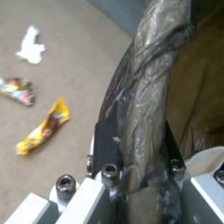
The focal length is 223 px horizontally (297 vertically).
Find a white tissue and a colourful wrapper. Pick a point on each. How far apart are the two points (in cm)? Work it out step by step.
White tissue: pixel (30, 46), depth: about 98.6 cm
Colourful wrapper: pixel (13, 87), depth: about 82.9 cm
Offset across the image: about 15.4 cm
Depth offset = 98.6 - 82.9 = 15.7 cm
Distance = sqrt(offset across the image^2 + depth offset^2) = sqrt(15.4^2 + 15.7^2) = 22.0 cm
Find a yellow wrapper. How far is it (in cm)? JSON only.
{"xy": [44, 128], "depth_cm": 70.1}
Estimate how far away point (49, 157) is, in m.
0.672
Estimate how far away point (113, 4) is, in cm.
107.4
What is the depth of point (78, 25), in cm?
111.9
